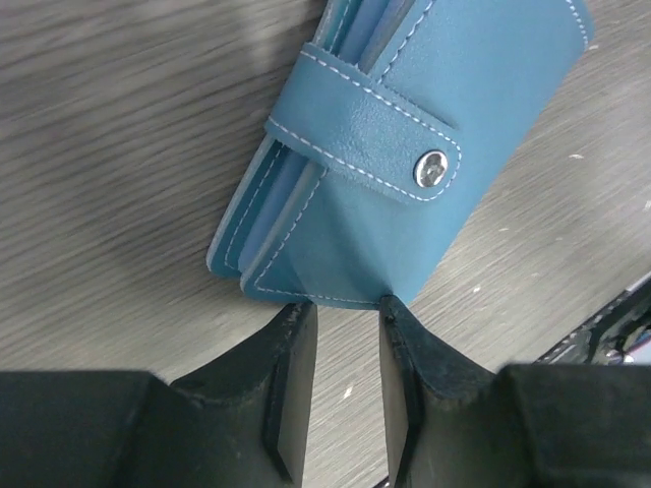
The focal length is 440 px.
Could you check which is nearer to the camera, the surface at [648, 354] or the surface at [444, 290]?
The surface at [444, 290].

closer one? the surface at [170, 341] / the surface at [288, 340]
The surface at [288, 340].

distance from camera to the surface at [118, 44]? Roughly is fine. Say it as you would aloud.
Nine centimetres.

